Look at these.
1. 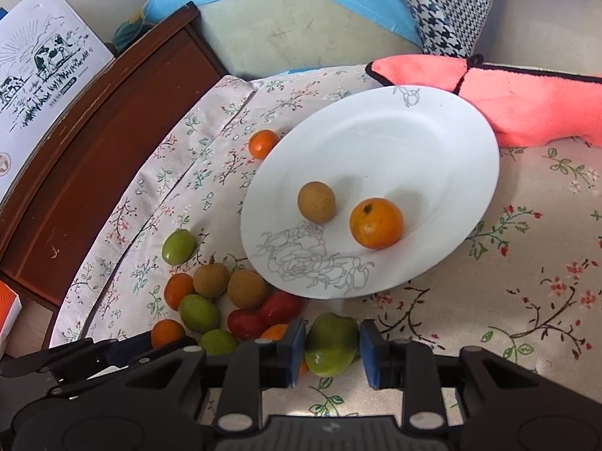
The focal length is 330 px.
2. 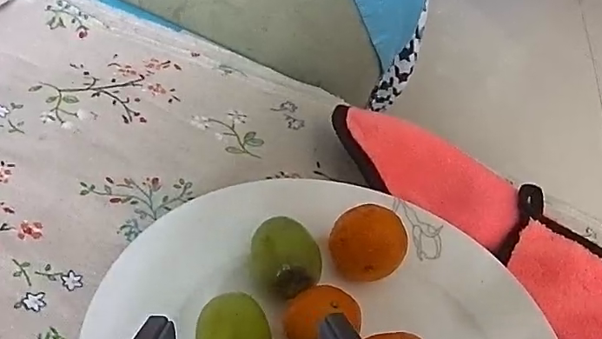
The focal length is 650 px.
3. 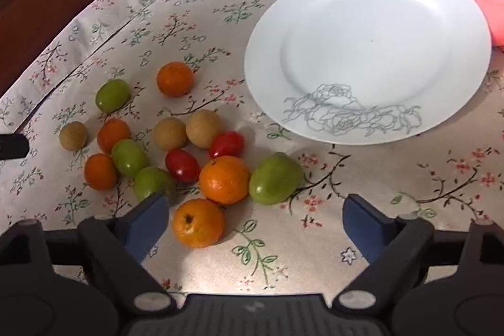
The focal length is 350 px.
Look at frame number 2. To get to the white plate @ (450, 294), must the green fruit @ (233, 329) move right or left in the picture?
Right.

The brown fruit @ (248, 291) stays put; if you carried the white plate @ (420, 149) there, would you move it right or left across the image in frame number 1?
Left.

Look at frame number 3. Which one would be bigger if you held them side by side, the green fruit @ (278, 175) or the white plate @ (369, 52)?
The white plate.

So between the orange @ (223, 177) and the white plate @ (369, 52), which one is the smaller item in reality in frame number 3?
The orange.

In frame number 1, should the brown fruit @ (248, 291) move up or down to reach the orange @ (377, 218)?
Up.

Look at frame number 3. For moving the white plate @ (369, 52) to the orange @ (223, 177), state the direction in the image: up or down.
Down.

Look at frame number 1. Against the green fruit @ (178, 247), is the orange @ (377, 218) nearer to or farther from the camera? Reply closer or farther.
Closer.

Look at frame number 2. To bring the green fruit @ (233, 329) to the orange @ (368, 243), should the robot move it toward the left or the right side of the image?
Right.

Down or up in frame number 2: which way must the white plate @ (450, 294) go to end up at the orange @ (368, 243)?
Up.

